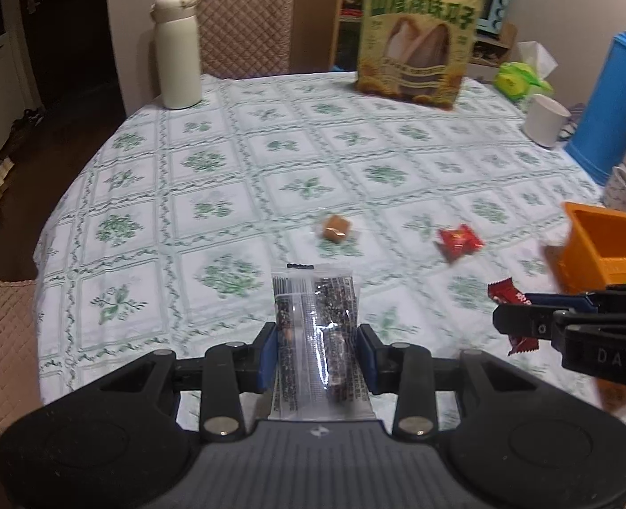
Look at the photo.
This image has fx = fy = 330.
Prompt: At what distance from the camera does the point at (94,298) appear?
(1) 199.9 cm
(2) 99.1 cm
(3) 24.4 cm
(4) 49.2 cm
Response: 3

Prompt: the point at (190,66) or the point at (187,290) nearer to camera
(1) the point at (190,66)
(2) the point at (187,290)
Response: 2

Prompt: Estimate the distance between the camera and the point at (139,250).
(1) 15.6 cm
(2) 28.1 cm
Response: 2

